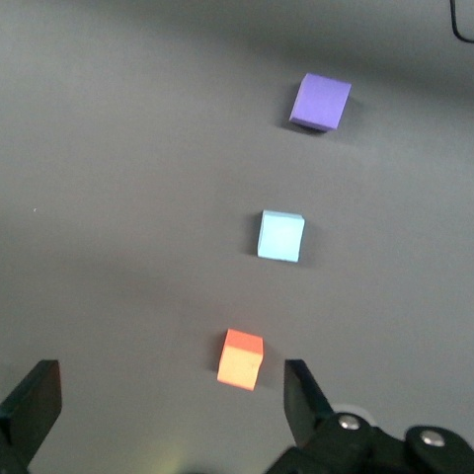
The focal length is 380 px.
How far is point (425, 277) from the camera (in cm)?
59.7
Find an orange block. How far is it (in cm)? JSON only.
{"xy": [242, 359], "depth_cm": 60.4}
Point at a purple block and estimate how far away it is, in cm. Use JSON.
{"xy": [319, 102], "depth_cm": 52.2}
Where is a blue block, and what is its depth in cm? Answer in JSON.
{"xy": [279, 235], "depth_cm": 56.7}
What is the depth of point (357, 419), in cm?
10.9
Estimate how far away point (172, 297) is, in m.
0.66
